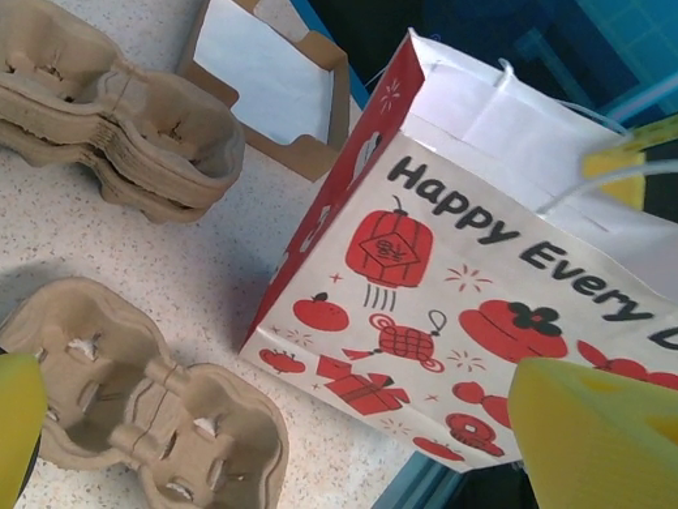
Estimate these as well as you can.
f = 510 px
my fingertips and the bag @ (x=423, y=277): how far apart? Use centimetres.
20.1
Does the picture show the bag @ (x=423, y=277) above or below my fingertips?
above
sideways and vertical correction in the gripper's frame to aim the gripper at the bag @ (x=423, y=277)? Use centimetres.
8.0 right / 9.2 down
